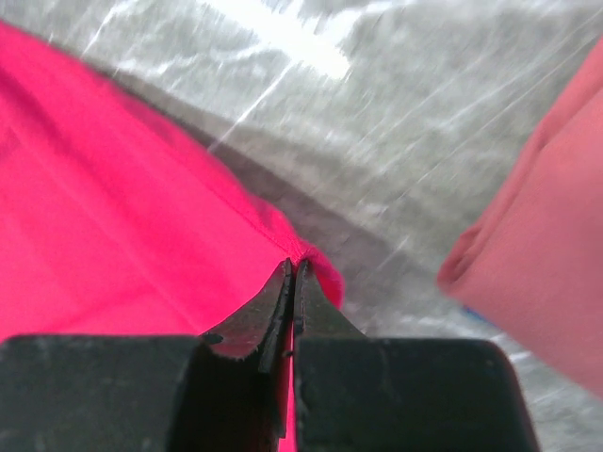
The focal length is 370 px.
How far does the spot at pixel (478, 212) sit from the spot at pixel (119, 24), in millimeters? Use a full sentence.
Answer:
The segment joining the spot at pixel (119, 24) and the spot at pixel (478, 212) has a length of 249 millimeters.
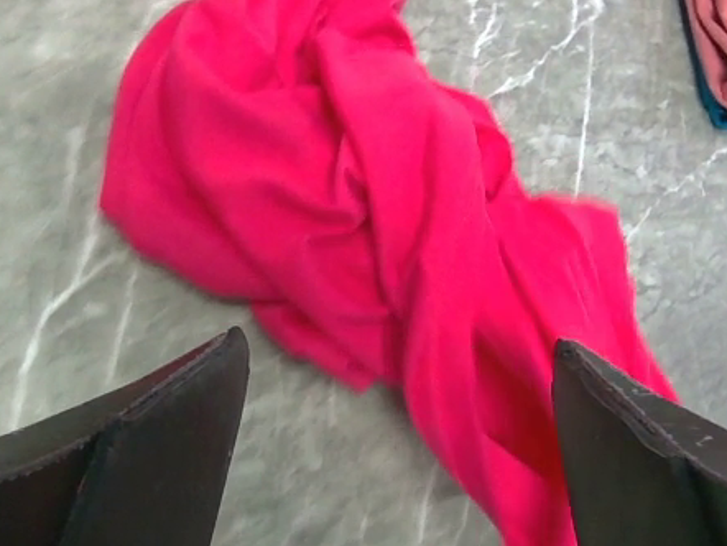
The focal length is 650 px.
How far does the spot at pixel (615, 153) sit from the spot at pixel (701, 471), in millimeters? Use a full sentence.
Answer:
The segment joining the spot at pixel (701, 471) and the spot at pixel (615, 153) has a length of 445 millimeters.
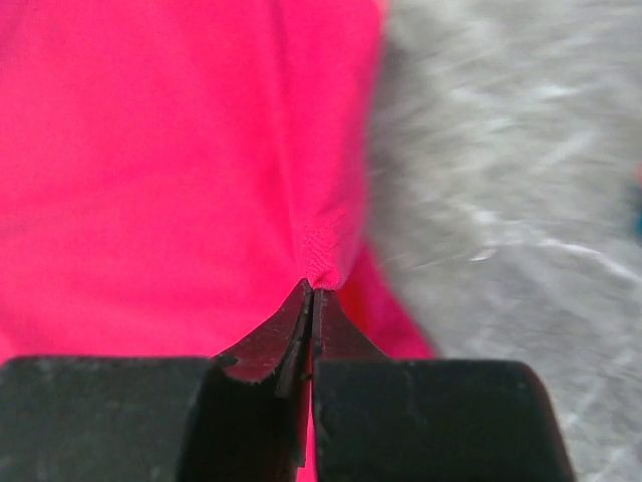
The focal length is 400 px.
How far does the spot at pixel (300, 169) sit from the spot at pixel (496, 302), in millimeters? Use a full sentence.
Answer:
The segment joining the spot at pixel (496, 302) and the spot at pixel (300, 169) has a length of 126 millimeters.
